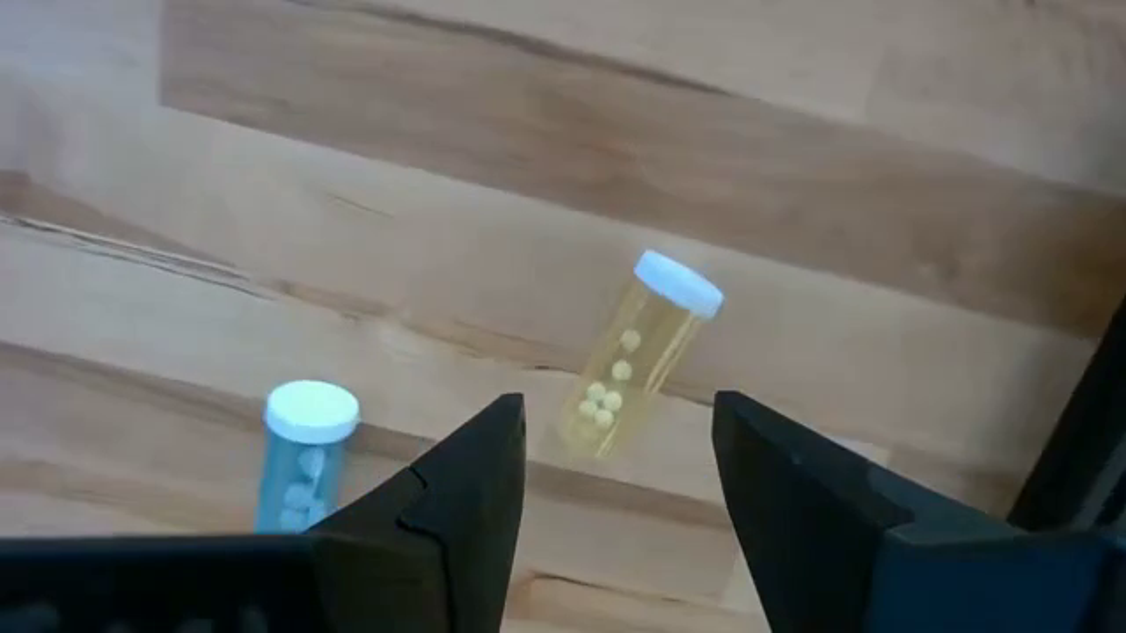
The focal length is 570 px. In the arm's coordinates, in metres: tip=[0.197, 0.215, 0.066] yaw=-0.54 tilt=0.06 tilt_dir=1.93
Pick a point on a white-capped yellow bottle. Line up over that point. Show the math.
White-capped yellow bottle: at (671, 299)
Spot straight below the gripper: (620, 295)
Gap right in the image ≈ 0.016 m
Gap up in the image ≈ 0.000 m
Image right, in the arm's axes = (cos(yaw), sin(yaw)) = (cos(-0.54), sin(-0.54)) = (0.858, -0.514)
Image up, in the arm's axes = (-sin(yaw), cos(yaw)) = (0.514, 0.858)
Move = gap right * image right + gap up * image up = 0.016 * (0.858, -0.514) + 0.000 * (0.514, 0.858) = (0.014, -0.008) m
Goal = tip + move = (0.197, 0.215) + (0.014, -0.008) = (0.211, 0.207) m
Length of the move = sqrt(0.014^2 + (-0.008)^2) = 0.016 m
Lined up before moving (within 0.02 m)? 0.016 < 0.02, so yes
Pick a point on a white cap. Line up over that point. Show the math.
White cap: at (310, 415)
Spot straight below the gripper: (620, 295)
Gap right in the image ≈ -0.100 m
Gap up in the image ≈ -0.037 m
Image right, in the arm's axes = (cos(yaw), sin(yaw)) = (cos(-0.54), sin(-0.54)) = (0.858, -0.514)
Image up, in the arm's axes = (-sin(yaw), cos(yaw)) = (0.514, 0.858)
Move = gap right * image right + gap up * image up = -0.100 * (0.858, -0.514) + (-0.037) * (0.514, 0.858) = (-0.105, 0.020) m
Goal = tip + move = (0.197, 0.215) + (-0.105, 0.020) = (0.092, 0.235) m
Length of the move = sqrt((-0.105)^2 + 0.020^2) = 0.107 m
Lined up before moving (within 0.02 m)? 0.107 >= 0.02, so no
